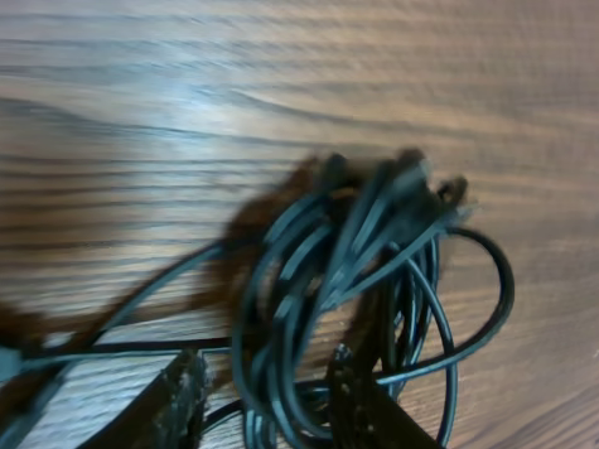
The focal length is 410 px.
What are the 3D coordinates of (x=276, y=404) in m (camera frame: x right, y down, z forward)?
(-0.007, 0.053, 0.121)

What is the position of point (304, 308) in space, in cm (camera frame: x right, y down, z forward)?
(0.1, 2.6, 12.8)

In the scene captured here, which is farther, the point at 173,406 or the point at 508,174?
the point at 508,174

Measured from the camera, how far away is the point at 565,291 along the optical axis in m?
0.238

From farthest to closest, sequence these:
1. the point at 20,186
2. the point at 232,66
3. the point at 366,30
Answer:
1. the point at 366,30
2. the point at 232,66
3. the point at 20,186

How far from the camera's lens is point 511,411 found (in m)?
0.231

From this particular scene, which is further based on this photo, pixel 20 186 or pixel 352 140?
pixel 352 140

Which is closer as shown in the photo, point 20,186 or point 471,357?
point 20,186

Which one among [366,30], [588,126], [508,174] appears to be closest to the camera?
[366,30]

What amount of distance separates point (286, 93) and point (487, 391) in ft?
0.604

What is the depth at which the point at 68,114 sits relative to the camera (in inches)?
4.54

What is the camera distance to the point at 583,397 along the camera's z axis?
261 mm

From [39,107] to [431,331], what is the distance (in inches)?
7.05

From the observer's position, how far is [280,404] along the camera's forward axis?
122 mm

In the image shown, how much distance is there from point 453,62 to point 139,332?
6.50 inches

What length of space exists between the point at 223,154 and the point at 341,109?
0.049 meters

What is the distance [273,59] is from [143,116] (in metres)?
0.049

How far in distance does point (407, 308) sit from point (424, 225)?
4.6cm

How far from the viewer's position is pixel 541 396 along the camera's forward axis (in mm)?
241

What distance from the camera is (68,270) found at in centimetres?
12.1

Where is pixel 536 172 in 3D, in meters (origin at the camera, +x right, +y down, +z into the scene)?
(0.119, -0.026, 0.213)

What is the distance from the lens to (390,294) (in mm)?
167

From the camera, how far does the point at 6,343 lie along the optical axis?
11.3cm
